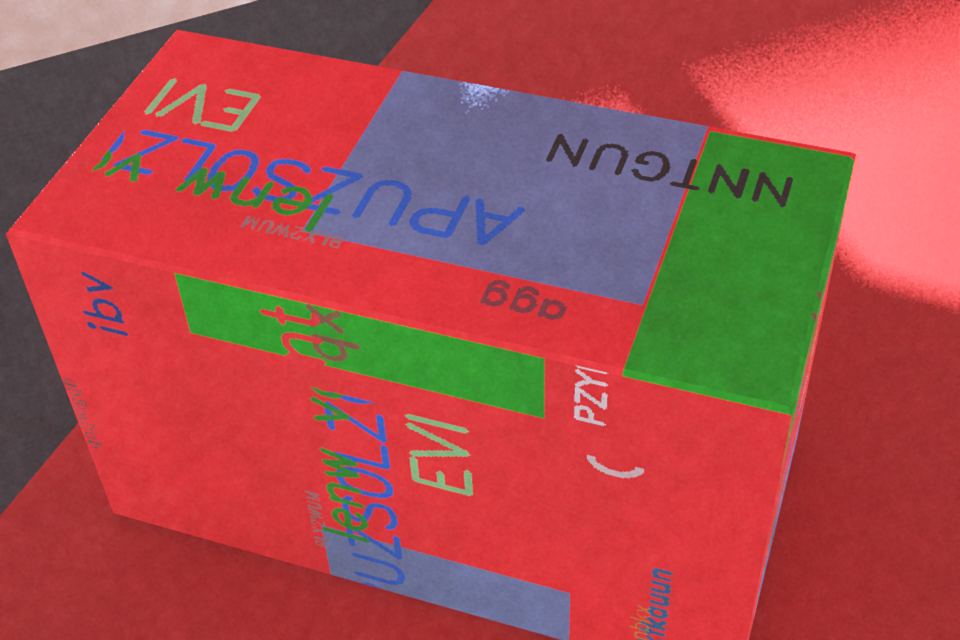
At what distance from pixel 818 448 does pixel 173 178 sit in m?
0.14

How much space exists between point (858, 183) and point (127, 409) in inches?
7.47

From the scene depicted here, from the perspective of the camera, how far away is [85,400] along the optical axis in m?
0.25

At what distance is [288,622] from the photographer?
26.2 centimetres

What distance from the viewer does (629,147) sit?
23.3 centimetres

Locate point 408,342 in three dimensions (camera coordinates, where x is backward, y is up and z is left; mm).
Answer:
(-210, -3, 11)

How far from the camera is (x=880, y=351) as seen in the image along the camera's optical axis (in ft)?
1.00

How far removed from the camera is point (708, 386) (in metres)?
0.20

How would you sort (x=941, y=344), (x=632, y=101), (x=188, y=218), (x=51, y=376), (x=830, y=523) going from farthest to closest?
(x=632, y=101) > (x=51, y=376) > (x=941, y=344) > (x=830, y=523) > (x=188, y=218)

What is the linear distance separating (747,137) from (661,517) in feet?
0.22

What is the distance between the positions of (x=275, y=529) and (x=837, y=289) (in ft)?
0.46

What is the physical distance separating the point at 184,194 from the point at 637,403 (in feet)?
0.27

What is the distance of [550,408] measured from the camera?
0.21m

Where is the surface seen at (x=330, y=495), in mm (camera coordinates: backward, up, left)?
(-248, -31, 27)

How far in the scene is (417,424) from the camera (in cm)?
22.4

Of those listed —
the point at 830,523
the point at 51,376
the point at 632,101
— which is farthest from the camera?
the point at 632,101

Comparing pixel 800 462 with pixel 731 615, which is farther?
pixel 800 462

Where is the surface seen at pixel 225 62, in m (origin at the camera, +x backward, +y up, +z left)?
(-0.254, 0.047, 0.047)

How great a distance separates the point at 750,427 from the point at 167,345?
98mm

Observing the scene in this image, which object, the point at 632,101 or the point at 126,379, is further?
the point at 632,101

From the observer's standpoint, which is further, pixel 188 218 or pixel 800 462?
pixel 800 462

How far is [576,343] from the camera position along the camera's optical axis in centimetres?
20.2

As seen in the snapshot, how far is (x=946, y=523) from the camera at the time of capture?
273 mm
